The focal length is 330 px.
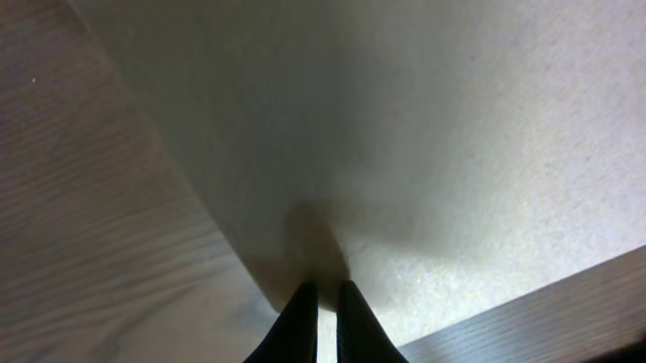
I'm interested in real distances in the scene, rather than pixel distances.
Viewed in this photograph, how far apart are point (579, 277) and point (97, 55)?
1.077 ft

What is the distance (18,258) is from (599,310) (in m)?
0.391

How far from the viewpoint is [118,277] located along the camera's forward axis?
20.1 centimetres

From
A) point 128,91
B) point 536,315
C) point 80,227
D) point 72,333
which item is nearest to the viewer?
point 128,91

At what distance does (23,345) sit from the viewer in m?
0.211

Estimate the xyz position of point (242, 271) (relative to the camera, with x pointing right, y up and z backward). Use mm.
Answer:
(-52, -57, -206)

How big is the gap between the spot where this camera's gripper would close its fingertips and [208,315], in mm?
152

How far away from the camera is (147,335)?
0.711 feet

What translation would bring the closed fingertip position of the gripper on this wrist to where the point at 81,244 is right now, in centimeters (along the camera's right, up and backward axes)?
(-14.3, -0.3, -9.7)

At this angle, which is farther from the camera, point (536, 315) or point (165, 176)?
point (536, 315)

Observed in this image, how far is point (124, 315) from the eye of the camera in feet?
0.689

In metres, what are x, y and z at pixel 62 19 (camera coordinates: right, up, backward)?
(-0.125, 0.077, -0.154)

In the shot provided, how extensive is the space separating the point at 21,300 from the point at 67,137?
0.113m

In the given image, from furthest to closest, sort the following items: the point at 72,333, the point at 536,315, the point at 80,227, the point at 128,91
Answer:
the point at 536,315 → the point at 72,333 → the point at 80,227 → the point at 128,91

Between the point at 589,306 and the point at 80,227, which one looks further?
the point at 589,306

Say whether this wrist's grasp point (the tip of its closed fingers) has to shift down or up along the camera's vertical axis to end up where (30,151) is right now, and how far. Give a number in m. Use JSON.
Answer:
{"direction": "up", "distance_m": 0.050}

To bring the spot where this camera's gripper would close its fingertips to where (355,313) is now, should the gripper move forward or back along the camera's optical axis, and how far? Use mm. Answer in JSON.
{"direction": "back", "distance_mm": 23}

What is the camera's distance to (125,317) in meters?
0.210

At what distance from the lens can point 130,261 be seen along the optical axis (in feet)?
0.649

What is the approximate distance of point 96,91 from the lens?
0.165 metres

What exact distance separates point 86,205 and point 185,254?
61 millimetres

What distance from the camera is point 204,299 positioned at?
0.211m

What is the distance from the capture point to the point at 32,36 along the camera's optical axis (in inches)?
6.11

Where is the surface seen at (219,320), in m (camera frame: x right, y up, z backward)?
(-0.070, -0.092, -0.217)

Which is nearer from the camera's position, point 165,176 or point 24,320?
point 165,176

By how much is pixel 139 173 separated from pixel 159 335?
113 millimetres

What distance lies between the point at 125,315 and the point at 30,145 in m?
0.115
